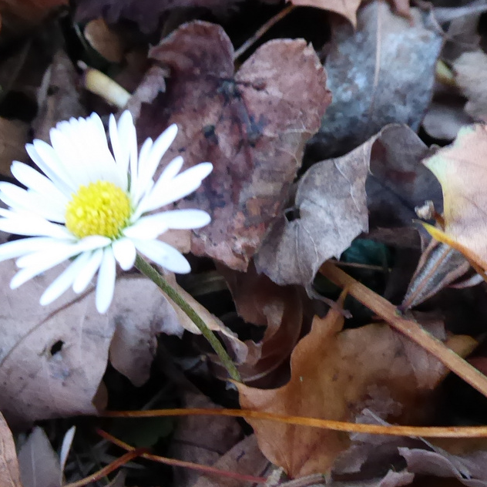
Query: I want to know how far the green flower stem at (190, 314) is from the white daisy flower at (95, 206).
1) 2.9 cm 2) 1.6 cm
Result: 2
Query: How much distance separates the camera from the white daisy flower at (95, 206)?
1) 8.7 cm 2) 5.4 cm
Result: 1
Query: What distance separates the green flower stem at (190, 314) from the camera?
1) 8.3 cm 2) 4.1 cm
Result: 1
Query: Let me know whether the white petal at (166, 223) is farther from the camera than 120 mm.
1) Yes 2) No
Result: 2
